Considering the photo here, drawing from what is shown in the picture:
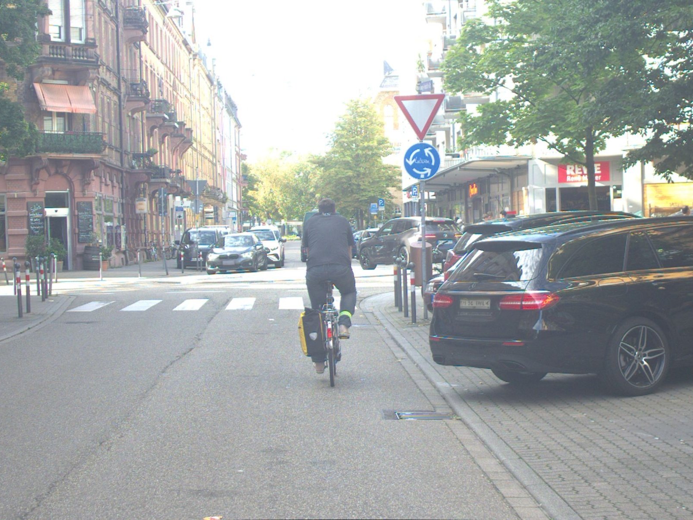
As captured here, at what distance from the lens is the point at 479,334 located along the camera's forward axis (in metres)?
12.8

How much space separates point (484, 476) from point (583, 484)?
0.78 metres

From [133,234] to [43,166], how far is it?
1026cm

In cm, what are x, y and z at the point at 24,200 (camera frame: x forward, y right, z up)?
(5669, -1231, 224)

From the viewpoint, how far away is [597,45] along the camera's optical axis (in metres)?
22.8

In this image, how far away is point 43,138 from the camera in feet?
173

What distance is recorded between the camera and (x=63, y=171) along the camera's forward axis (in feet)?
188

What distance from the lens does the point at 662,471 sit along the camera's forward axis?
9046mm

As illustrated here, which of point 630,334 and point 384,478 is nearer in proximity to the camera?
point 384,478

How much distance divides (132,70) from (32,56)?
732 inches

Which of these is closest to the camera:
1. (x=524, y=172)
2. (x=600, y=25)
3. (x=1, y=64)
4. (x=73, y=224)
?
(x=600, y=25)

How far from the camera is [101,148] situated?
190 feet

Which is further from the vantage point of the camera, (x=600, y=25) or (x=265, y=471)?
(x=600, y=25)

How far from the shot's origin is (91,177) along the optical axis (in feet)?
191

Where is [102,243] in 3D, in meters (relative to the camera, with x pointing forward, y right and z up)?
(58.57, -9.64, 0.65)

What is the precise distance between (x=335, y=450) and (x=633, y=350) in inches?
129

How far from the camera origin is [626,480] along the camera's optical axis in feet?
28.7

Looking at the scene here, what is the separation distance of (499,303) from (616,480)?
4105 mm

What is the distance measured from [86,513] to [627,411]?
529cm

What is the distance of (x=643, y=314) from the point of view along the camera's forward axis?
40.8ft

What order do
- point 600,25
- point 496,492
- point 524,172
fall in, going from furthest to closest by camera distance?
1. point 524,172
2. point 600,25
3. point 496,492

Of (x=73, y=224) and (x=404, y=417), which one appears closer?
(x=404, y=417)

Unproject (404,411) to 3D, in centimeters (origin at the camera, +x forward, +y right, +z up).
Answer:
(1255, 49, -128)
